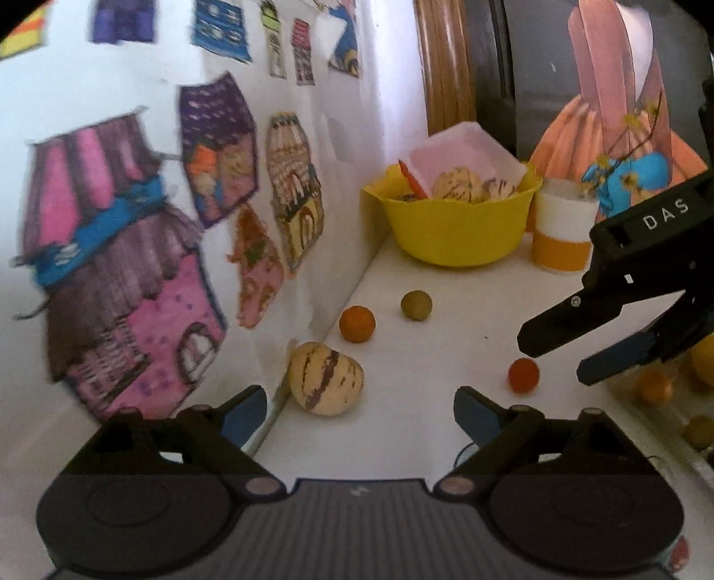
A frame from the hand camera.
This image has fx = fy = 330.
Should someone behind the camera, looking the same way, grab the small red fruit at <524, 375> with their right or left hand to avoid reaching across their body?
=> Right.
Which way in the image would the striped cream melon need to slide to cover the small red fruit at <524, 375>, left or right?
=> Right.
